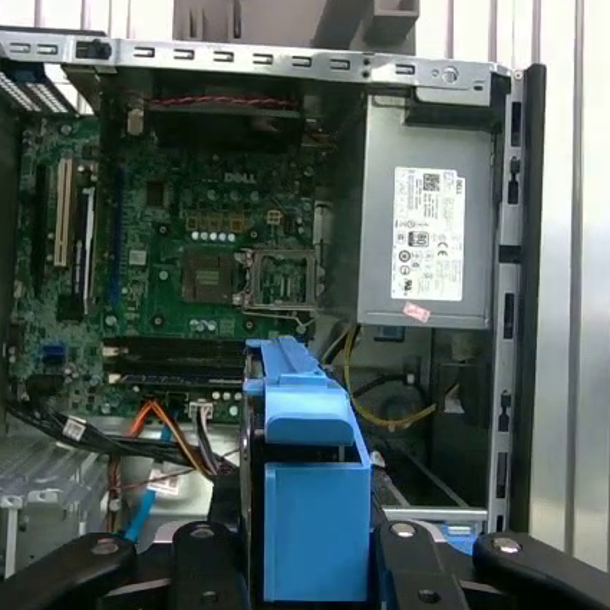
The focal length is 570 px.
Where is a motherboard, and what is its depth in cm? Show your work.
Position in the image: (161, 253)
Opposite edges: (15, 259), (317, 283)
Size in the image = sqrt((317 - 15)**2 + (283 - 259)**2) = 303 px
Actual size ~ 24.5 cm
Depth = focal length * actual size / size in the image = 570 * 24.5 / 303 = 46.1 cm
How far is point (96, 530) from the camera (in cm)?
37.3
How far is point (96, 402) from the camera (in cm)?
46.4
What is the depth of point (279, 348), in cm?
17.8
